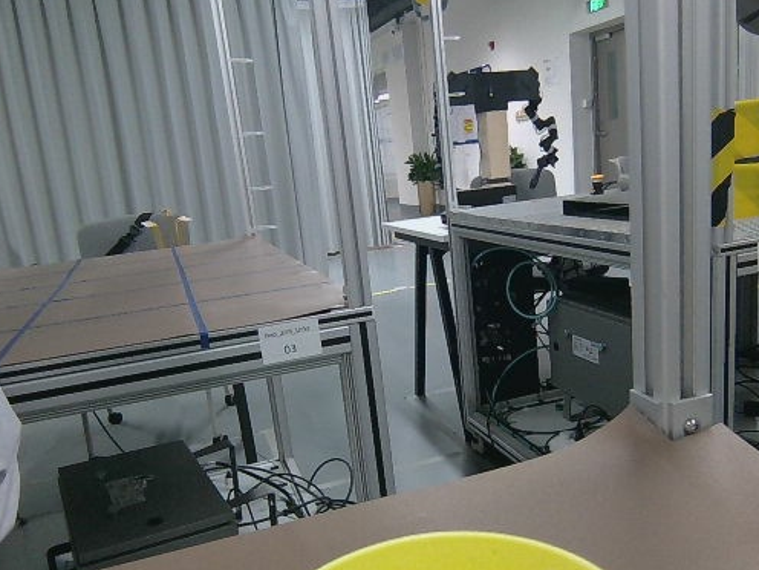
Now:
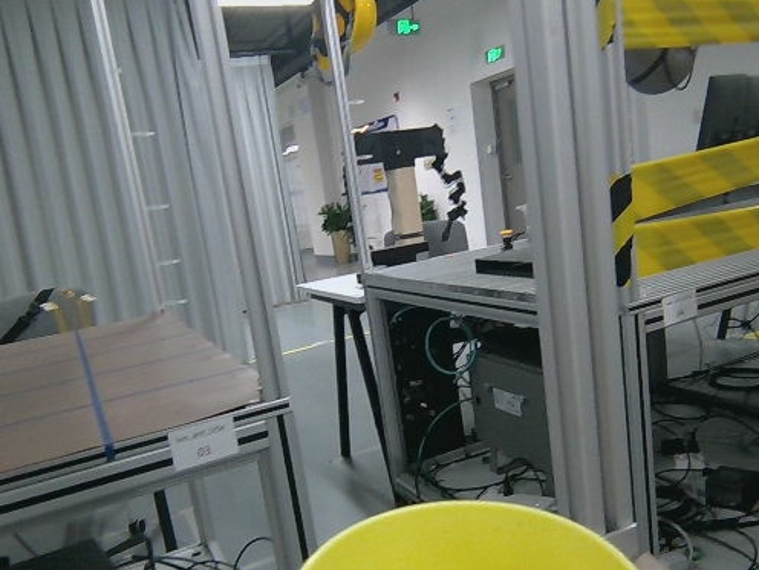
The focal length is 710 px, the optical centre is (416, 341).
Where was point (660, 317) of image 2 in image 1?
[753, 262]
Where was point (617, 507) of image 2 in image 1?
[689, 376]
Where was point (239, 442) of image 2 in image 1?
[323, 343]
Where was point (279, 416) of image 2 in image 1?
[361, 323]
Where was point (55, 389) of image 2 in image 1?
[155, 291]
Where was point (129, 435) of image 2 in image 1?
[222, 327]
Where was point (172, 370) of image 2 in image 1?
[262, 280]
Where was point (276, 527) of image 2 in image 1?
[353, 430]
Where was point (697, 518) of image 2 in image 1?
out of view
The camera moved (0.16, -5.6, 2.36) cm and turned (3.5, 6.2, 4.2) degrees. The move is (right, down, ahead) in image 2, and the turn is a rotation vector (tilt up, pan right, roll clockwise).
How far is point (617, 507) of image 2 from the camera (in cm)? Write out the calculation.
Same point in image 1: (689, 376)
Lens distortion: small
With the camera's turn undone = (689, 376) rotated by (-3.5, -6.2, -4.2) degrees = (608, 401)
Parallax in y = 401 - 507 = -106 px
Pixels from centre = 401 - 341 = 60 px
Depth = (focal length · move down - pixels from centre · move ahead) / parallax = (710 · (-5.6) - 60 · 2.36) / (-106) = (-3976 - 141.6) / (-106) = -4117.6 / (-106) = 38.8 cm
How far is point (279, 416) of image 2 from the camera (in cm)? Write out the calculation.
Same point in image 1: (361, 323)
Lens distortion: small
With the camera's turn undone = (361, 323) rotated by (-3.5, -6.2, -4.2) degrees = (283, 373)
Parallax in y = 373 - 416 = -43 px
Pixels from centre = 373 - 341 = 32 px
Depth = (focal length · move down - pixels from centre · move ahead) / parallax = (710 · (-5.6) - 32 · 2.36) / (-43) = (-3976 - 75.52) / (-43) = -4051.52 / (-43) = 94.2 cm
